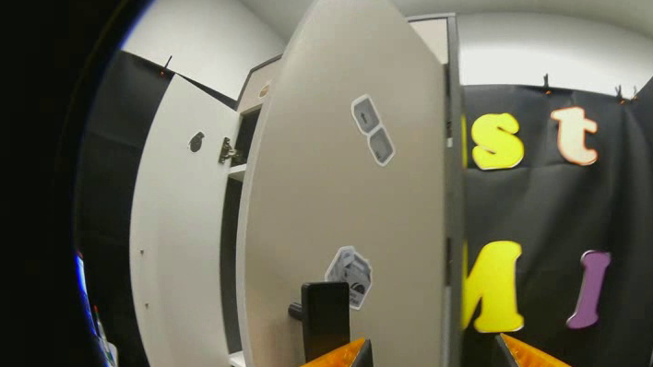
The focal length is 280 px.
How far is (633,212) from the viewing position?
51.5 centimetres

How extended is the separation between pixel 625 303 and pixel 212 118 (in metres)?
1.407

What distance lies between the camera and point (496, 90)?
2.979ft

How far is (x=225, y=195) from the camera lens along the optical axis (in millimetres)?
610

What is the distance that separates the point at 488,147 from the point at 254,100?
76.9 centimetres

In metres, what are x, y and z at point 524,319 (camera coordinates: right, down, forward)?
(0.592, 0.466, 0.599)

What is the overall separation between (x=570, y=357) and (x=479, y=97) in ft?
3.853

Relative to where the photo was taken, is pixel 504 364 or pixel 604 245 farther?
pixel 604 245

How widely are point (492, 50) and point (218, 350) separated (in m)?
1.604

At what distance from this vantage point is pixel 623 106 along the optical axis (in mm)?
612

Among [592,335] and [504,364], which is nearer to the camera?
[504,364]

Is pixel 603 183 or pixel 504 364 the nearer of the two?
pixel 504 364

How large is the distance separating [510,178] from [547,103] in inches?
17.05

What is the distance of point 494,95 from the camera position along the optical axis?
0.904m

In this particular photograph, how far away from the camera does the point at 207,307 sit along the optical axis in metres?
0.504

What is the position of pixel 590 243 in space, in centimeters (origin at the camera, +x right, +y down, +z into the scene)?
(83.0, 17.4, 57.1)

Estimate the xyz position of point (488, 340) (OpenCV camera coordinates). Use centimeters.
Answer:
(47.6, 54.7, 62.2)

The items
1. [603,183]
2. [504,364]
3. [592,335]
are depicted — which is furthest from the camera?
[603,183]

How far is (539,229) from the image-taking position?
673 mm

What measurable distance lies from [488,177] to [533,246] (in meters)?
0.302

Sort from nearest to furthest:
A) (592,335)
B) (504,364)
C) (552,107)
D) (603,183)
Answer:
(504,364) → (592,335) → (603,183) → (552,107)

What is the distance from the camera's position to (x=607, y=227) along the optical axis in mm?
558

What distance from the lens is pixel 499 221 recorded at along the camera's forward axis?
745 millimetres
